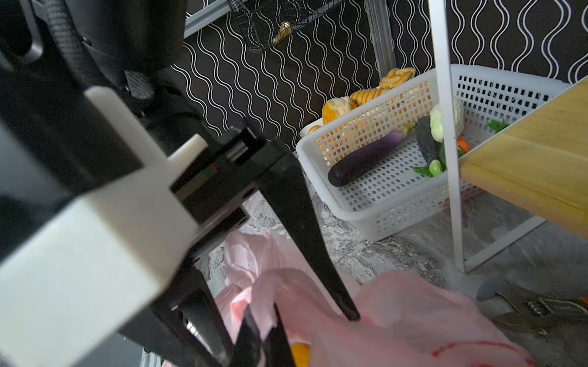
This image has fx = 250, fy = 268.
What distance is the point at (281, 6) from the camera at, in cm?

61.0cm

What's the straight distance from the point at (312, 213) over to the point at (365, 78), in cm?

78.4cm

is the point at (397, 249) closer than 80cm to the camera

yes

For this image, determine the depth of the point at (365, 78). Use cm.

80.1cm

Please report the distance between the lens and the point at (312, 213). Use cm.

11.6cm

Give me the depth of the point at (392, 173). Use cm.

51.7cm

